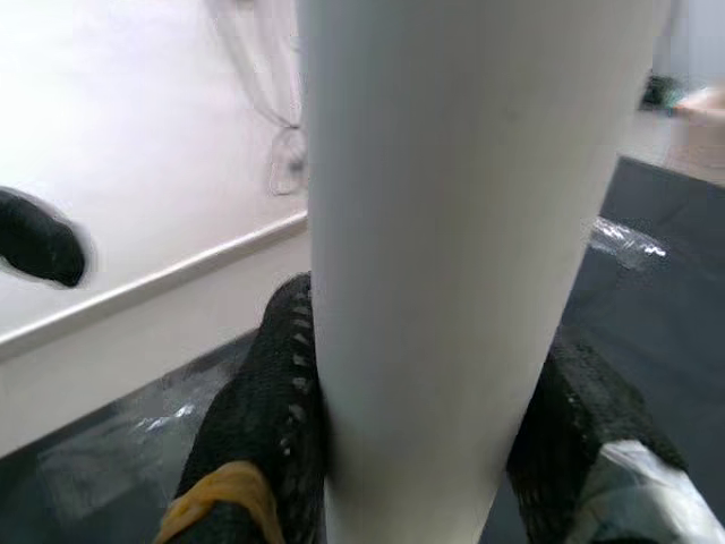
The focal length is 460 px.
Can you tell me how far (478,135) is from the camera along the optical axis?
45 millimetres

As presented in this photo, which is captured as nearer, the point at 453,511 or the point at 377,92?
the point at 377,92

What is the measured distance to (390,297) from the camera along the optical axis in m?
0.052

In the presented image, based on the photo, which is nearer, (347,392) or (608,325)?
(347,392)

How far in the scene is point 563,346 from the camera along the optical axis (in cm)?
6.9

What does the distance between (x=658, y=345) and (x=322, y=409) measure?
0.333m

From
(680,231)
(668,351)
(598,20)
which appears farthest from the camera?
(680,231)

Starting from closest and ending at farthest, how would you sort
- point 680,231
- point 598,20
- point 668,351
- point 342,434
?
point 598,20 < point 342,434 < point 668,351 < point 680,231

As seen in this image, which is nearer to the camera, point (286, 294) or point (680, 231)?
point (286, 294)

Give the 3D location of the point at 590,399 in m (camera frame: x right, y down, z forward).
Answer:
(0.030, 0.018, 0.060)

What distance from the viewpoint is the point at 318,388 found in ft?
0.215

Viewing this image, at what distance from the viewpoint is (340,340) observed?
57mm

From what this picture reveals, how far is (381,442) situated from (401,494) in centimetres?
1.2

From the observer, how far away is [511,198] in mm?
48

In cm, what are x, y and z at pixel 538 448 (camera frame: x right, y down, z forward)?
(2.5, 2.6, 6.5)

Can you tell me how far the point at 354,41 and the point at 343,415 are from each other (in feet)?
0.150

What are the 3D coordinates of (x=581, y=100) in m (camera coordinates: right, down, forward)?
(0.021, -0.016, 0.044)

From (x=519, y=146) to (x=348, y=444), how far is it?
46 millimetres

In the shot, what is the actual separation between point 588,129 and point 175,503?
2.45 inches

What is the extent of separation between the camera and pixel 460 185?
4.8cm

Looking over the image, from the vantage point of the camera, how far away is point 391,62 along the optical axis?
0.142ft

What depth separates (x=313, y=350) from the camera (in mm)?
68

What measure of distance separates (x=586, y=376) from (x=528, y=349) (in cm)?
1.5
